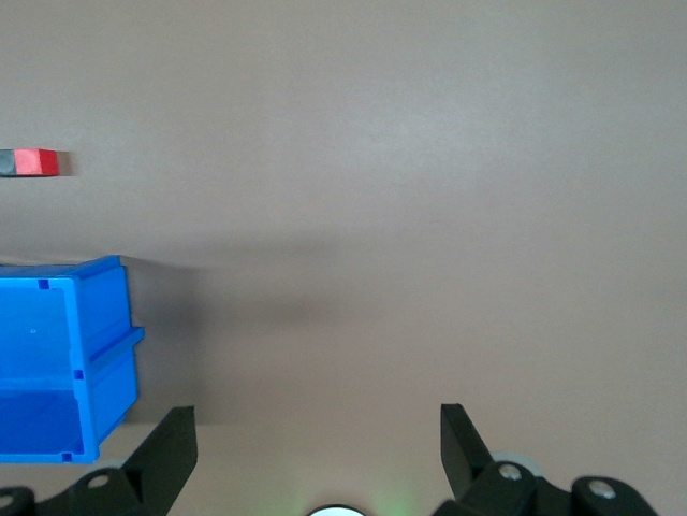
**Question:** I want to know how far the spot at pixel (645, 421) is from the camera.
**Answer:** It's roughly 26.3 in from the lens.

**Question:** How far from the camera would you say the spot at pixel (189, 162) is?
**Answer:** Close to 23.9 in.

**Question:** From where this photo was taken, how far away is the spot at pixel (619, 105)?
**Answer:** Estimated at 22.8 in.

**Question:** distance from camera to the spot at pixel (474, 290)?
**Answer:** Looks like 24.9 in.

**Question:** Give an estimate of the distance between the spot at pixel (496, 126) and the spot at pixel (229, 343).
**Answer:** Around 20.4 in.

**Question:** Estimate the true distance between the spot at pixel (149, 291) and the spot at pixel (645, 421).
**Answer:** That's roughly 32.3 in.

